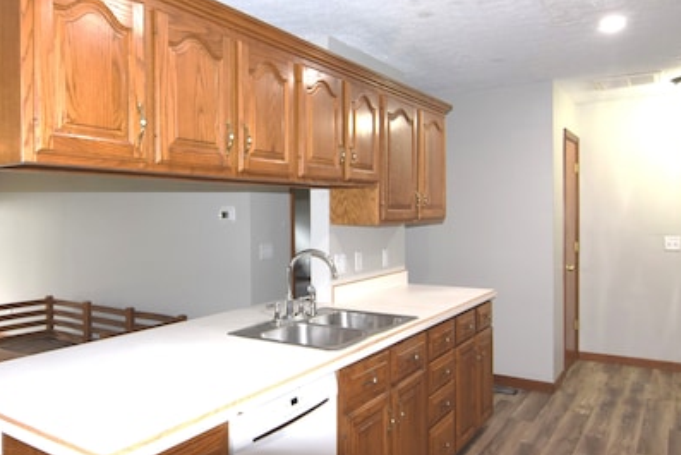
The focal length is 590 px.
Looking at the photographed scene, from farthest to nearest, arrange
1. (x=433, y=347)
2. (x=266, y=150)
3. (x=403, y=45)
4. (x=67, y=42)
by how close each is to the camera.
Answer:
(x=403, y=45) > (x=433, y=347) > (x=266, y=150) > (x=67, y=42)

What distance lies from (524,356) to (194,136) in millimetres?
3581

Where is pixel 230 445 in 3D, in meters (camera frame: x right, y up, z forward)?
(-0.30, -0.60, 1.59)

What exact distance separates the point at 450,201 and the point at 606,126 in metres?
1.65

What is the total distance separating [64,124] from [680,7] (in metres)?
2.93

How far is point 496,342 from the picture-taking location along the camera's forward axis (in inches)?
190

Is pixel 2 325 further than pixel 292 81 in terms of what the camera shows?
Yes

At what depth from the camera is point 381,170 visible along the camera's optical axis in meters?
3.23

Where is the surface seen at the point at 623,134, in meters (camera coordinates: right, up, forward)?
(2.41, 0.80, 5.46)

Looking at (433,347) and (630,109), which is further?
(630,109)

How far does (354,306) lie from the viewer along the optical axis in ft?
10.3

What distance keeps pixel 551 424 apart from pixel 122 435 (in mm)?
3328

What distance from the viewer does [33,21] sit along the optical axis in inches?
56.8

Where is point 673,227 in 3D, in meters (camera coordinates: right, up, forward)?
(2.75, 0.00, 5.34)

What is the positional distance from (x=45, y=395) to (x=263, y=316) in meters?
1.34

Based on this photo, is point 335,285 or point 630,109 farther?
point 630,109

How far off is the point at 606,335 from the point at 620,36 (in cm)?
301

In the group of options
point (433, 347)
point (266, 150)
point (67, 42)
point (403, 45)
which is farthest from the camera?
point (403, 45)

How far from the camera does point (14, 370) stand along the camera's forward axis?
1.78 metres

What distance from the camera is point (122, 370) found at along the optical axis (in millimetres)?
1804

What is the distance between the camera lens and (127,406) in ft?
4.85

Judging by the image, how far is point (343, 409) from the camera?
213 centimetres

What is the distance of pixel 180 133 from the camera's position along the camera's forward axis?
1909 mm
